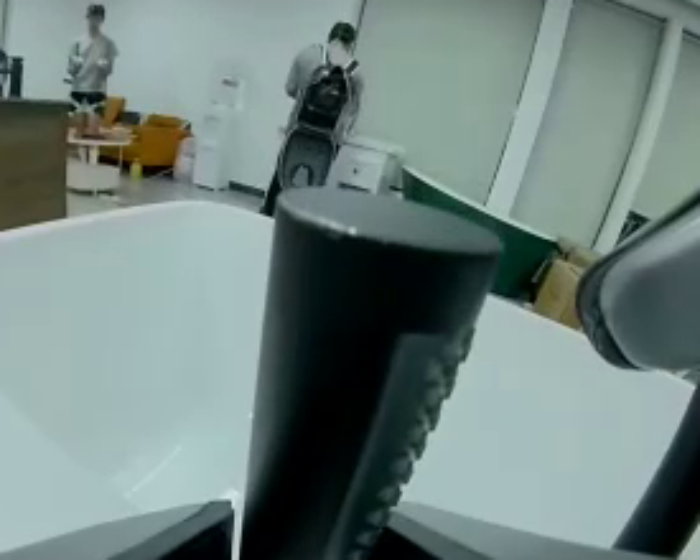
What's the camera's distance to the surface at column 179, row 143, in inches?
152.6 in
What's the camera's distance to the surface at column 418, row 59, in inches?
128.1 in
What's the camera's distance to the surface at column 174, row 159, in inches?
154.3 in
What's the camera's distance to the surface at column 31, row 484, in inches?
6.0 in
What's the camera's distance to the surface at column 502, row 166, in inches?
125.5 in
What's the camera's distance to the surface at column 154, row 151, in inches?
145.9 in
